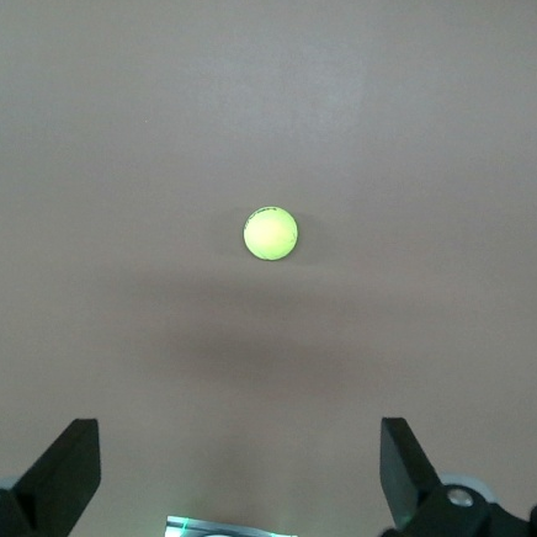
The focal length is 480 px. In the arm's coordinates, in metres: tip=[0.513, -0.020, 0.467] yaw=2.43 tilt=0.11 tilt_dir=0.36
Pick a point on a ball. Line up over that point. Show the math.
Ball: pixel (270, 233)
Going straight down, the gripper lands at: (282, 232)
Error right in the picture ≈ -0.014 m
Error up in the picture ≈ 0.000 m
Picture right, in the arm's axes = (cos(yaw), sin(yaw)) = (cos(2.43), sin(2.43)) = (-0.757, 0.653)
Picture up, in the arm's axes = (-sin(yaw), cos(yaw)) = (-0.653, -0.757)
Move = error right × picture right + error up × picture up = -0.014 × (-0.757, 0.653) + 0.000 × (-0.653, -0.757) = (0.011, -0.009) m
Goal = tip + move = (0.513, -0.020) + (0.011, -0.009) = (0.524, -0.029) m
Distance to move = √(0.011² + (-0.009)²) = 0.014 m
Already lined up (within 0.02 m)? 0.014 < 0.02, so yes
